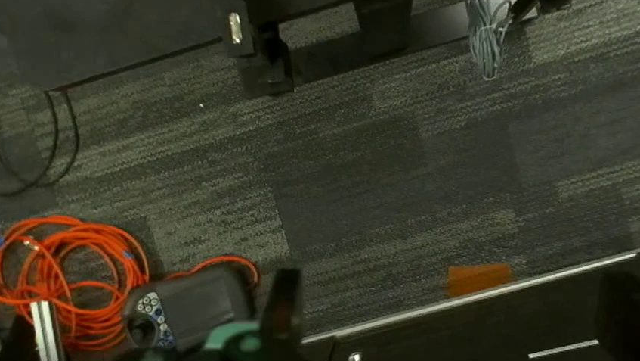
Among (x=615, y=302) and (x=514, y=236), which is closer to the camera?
(x=615, y=302)

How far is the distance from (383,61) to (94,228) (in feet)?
2.45

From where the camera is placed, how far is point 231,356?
0.11 metres

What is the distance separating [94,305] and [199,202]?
1.112ft

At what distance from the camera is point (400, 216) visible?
1232 millimetres

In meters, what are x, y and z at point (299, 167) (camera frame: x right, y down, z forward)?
(-0.045, -0.028, 1.254)

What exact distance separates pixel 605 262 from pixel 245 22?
91.2 cm

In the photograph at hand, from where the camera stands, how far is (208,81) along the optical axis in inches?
49.91

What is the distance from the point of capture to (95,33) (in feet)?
1.38

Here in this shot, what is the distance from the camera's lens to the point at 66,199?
1.32 metres

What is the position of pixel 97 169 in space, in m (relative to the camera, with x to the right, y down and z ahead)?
(-0.510, -0.024, 1.306)

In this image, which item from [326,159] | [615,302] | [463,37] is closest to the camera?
[615,302]

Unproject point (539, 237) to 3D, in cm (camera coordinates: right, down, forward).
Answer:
(48.1, 12.4, 118.5)

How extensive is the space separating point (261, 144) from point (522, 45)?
1.971 feet

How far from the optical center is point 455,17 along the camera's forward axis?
112.8 cm

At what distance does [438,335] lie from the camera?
3.016 feet

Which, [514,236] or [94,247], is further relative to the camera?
[94,247]

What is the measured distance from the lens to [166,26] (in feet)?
1.35

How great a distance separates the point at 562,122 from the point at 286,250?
0.67 metres

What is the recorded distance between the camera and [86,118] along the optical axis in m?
1.30

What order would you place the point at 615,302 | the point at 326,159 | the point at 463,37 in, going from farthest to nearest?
1. the point at 326,159
2. the point at 463,37
3. the point at 615,302

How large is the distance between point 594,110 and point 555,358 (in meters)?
0.65

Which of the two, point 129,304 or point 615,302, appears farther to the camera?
point 129,304
